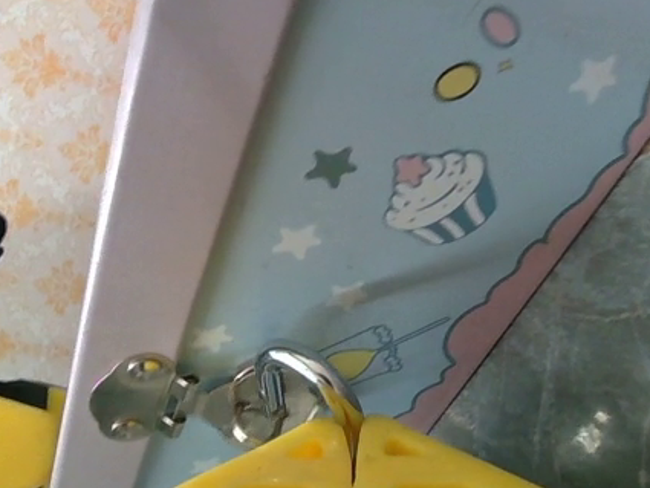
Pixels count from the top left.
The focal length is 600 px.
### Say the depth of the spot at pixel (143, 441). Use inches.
4.6

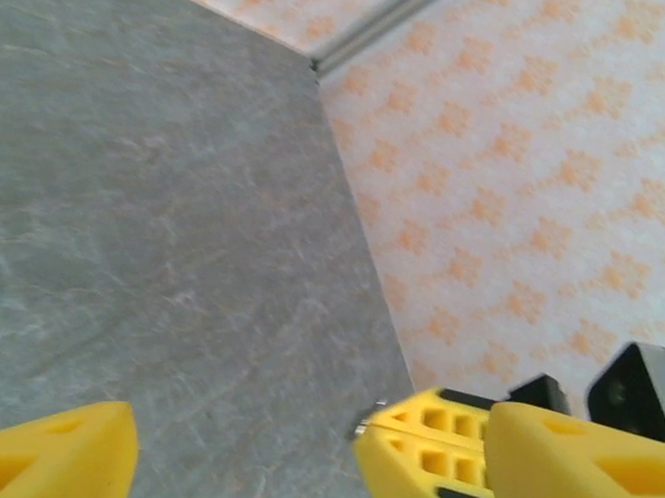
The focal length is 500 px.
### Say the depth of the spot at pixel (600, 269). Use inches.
25.5

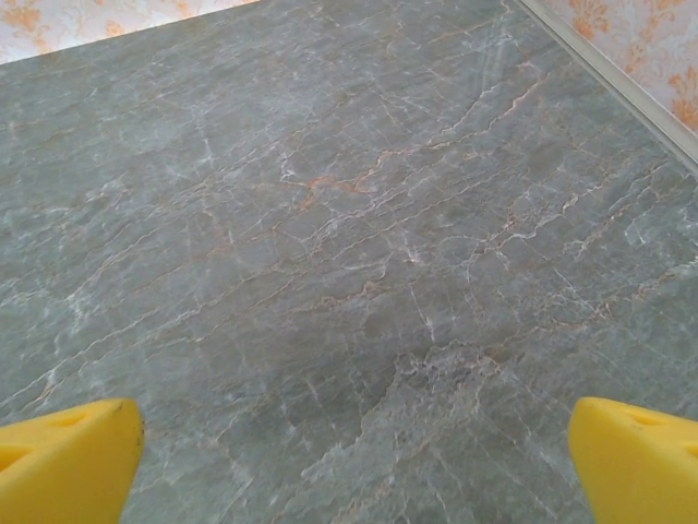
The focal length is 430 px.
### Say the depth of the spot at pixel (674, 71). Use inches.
12.8

